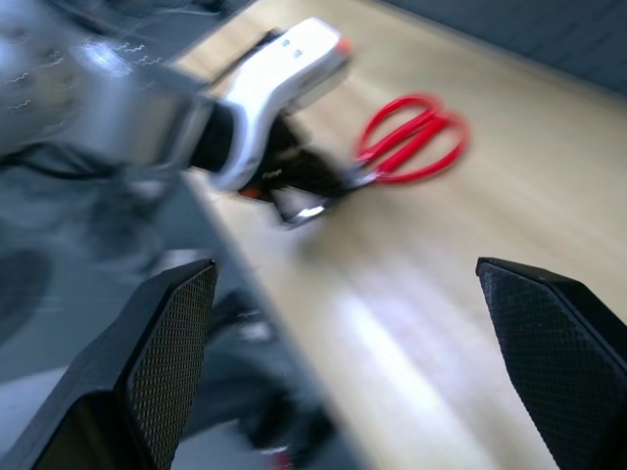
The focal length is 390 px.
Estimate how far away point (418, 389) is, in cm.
23.8
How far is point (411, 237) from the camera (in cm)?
29.1
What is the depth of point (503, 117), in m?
0.319
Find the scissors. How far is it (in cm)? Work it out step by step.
Pixel: (432, 121)
Opposite edges: (357, 148), (467, 128)
Size in the image = √((467 - 357)² + (148 - 128)²) = 112 px
Physical size ≈ 9.5 cm
Depth = focal length · physical size / size in the image = 390 · 9.5 / 112 = 33.1 cm
